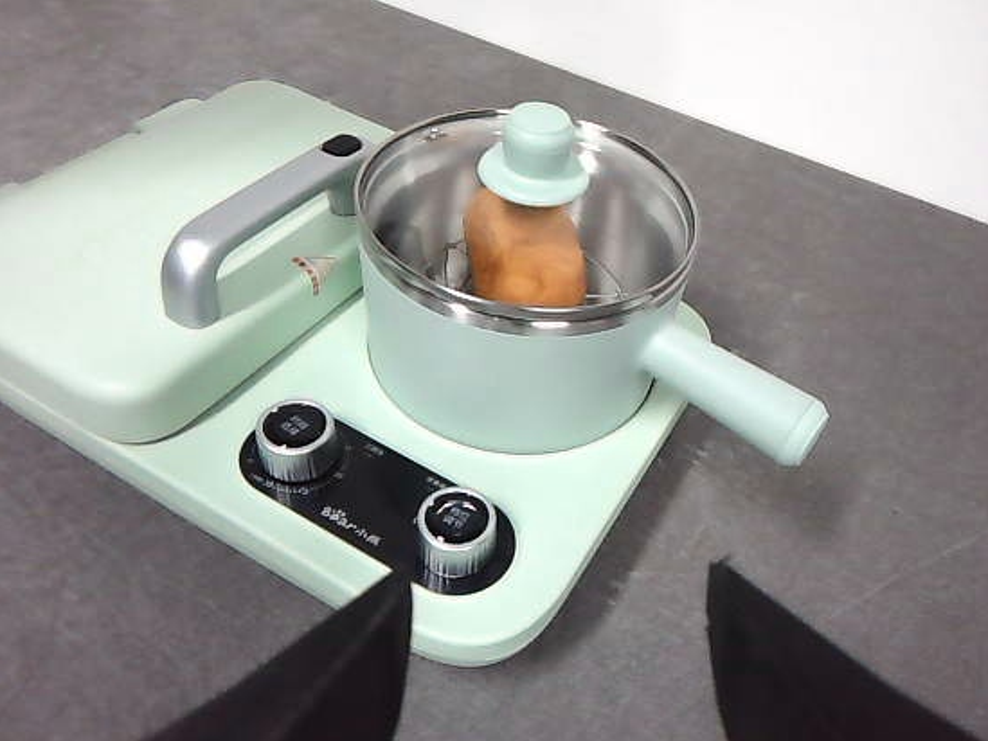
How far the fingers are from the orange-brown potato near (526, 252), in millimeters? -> 262
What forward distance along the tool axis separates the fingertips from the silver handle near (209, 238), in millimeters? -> 254
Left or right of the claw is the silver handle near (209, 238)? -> left
